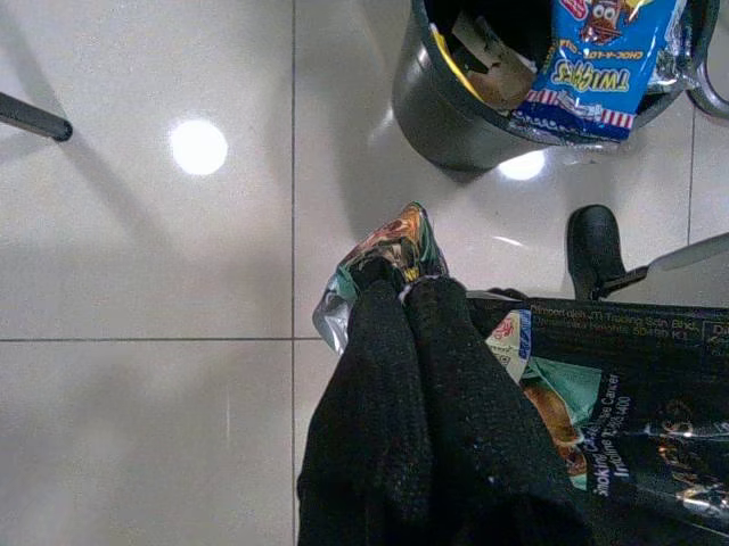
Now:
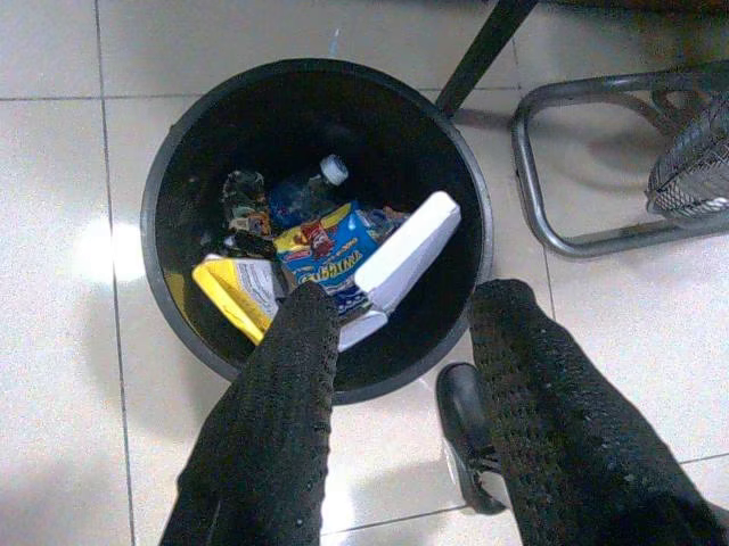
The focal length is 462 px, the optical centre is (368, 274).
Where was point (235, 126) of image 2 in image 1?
out of view
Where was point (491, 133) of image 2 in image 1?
out of view
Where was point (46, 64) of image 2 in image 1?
out of view
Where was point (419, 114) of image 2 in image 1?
out of view
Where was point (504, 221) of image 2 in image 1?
hidden
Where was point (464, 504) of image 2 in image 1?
hidden
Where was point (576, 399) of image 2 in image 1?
on the gripper
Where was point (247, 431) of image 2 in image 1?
on the gripper
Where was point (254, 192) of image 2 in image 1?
out of view
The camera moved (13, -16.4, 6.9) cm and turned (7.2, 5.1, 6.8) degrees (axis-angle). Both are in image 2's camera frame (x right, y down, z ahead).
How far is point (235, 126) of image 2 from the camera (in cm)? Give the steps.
In image 1: out of view, so can't triangulate
Depth ≈ 37.6 cm
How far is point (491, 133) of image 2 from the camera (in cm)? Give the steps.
In image 1: out of view, so can't triangulate
Depth ≈ 64.7 cm
